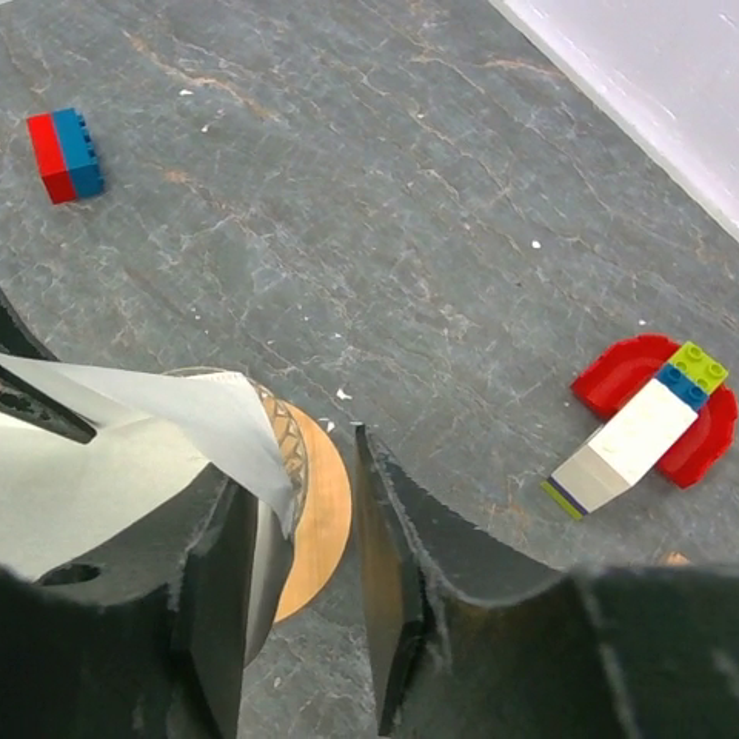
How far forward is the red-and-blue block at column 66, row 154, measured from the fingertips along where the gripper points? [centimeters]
36.1 cm
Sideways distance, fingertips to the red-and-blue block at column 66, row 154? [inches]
left by 7.2 in
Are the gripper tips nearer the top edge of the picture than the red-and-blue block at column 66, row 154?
no
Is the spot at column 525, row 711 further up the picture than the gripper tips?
no
